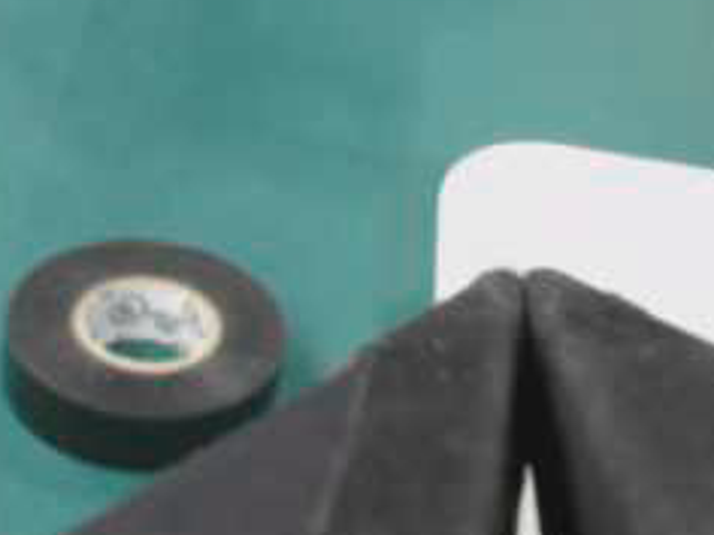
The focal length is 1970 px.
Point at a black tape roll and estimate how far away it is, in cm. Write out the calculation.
Pixel: (146, 346)
Edge pixels: (7, 355), (282, 355)
Size in the image = 282 - 7 = 275 px
Physical size ~ 6.8 cm
Depth = focal length * physical size / size in the image = 1970 * 6.8 / 275 = 48.7 cm
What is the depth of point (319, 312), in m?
0.540
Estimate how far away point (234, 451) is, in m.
0.108
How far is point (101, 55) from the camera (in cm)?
62.8
